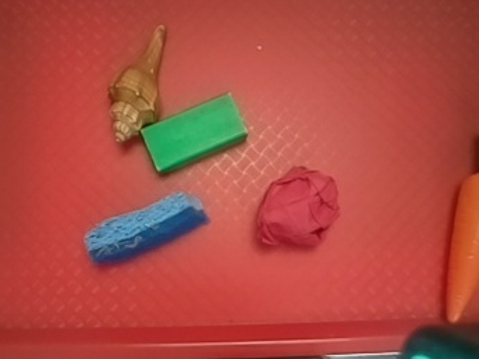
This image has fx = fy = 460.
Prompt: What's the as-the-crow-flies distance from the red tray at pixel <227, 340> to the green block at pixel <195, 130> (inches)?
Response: about 5 in

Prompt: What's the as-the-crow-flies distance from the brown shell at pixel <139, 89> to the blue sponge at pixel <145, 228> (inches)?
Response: about 3 in

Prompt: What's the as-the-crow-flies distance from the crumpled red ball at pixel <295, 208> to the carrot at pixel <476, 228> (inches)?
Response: about 5 in

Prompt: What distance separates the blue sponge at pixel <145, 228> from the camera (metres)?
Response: about 0.27 m

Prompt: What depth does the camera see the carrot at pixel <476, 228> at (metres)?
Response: about 0.27 m

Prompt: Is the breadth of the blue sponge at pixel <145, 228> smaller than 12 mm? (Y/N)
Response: N

